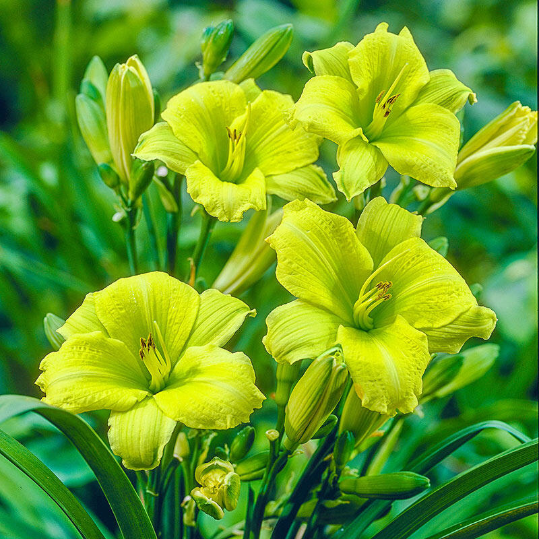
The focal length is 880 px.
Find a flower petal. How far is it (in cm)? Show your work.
Position in the image: (319, 258)
Edge pixels: (287, 204), (352, 319)
Span in the image = √((352 - 287)² + (319 - 204)²) = 132 px
Physical span ≈ 4.7 cm
Distance = focal length × physical span / span in the image = 880 × 4.7 / 132 = 31.3 cm
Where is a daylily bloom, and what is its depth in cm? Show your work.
Position in the image: (368, 300)
Edge pixels: (275, 231), (455, 352)
Span in the image = √((455 - 275)² + (352 - 231)²) = 217 px
Physical span ≈ 7.8 cm
Distance = focal length × physical span / span in the image = 880 × 7.8 / 217 = 31.6 cm
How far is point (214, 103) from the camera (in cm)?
35.1
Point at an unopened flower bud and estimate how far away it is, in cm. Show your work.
Position in the image: (127, 111)
Edge pixels: (122, 181), (133, 56)
Span in the image = √((133 - 122)² + (181 - 56)²) = 125 px
Physical span ≈ 5.1 cm
Distance = focal length × physical span / span in the image = 880 × 5.1 / 125 = 35.9 cm
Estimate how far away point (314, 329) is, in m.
0.309
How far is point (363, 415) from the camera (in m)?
0.334
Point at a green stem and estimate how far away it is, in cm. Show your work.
Position in the image: (174, 227)
Edge pixels: (169, 273), (178, 174)
Span in the image = √((178 - 169)² + (273 - 174)²) = 99 px
Physical span ≈ 4.3 cm
Distance = focal length × physical span / span in the image = 880 × 4.3 / 99 = 38.2 cm
